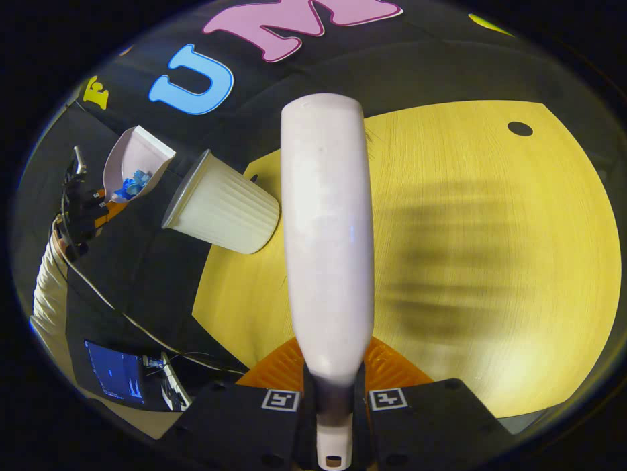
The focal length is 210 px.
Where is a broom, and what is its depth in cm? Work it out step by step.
Position in the image: (327, 235)
Opposite edges: (288, 285), (374, 281)
Size in pixels = sqrt((374 - 288)**2 + (285 - 281)**2) = 86 px
Physical size ~ 4.0 cm
Depth = focal length * physical size / size in pixels = 210 * 4.0 / 86 = 9.8 cm
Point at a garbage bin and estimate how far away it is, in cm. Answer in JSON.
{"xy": [223, 205], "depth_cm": 41.0}
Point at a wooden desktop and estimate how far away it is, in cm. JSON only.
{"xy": [501, 269], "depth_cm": 20.9}
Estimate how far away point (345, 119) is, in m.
0.087
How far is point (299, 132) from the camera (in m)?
0.088
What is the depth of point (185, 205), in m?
0.359
